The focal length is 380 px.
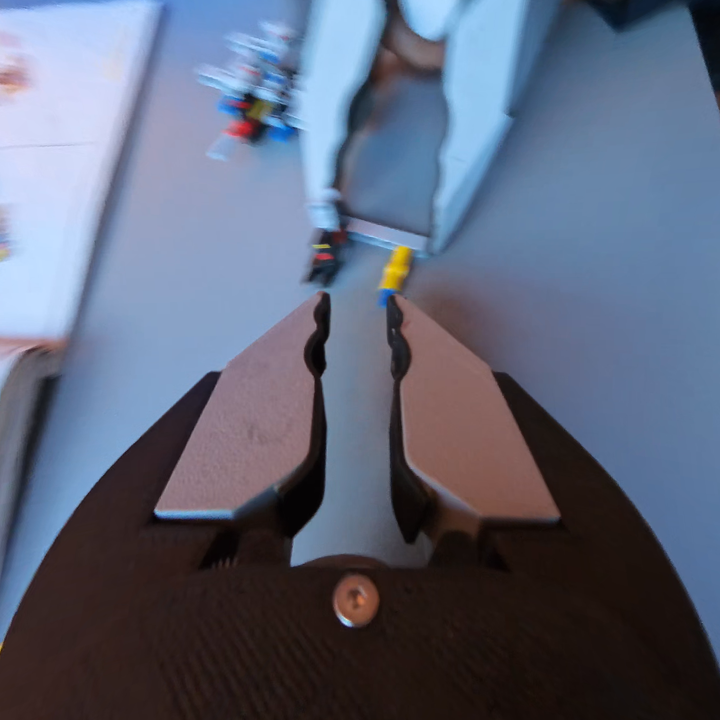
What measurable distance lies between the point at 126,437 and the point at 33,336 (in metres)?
0.074

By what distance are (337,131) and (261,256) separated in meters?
0.071

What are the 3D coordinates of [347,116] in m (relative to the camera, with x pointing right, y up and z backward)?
(-0.006, 0.110, -0.163)

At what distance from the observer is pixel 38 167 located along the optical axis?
21.7 cm

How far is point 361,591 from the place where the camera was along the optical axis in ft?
0.179

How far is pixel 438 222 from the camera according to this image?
173 mm

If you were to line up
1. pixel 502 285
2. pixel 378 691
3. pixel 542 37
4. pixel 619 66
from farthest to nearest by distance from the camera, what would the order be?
pixel 619 66 → pixel 502 285 → pixel 542 37 → pixel 378 691

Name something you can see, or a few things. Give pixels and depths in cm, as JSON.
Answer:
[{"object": "pin", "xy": [394, 269], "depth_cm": 18.0}]

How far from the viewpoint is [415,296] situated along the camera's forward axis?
18.5 cm

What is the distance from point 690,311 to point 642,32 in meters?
0.188

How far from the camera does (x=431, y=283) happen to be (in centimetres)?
18.6

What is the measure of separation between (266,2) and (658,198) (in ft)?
0.932

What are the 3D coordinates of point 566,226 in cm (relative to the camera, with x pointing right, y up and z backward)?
(10.5, 6.9, -18.9)

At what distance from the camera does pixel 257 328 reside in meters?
0.186

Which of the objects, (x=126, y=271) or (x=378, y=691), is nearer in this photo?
(x=378, y=691)

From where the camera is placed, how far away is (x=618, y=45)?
22.0 cm

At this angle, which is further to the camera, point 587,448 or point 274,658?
point 587,448

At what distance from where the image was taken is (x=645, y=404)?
0.539 ft
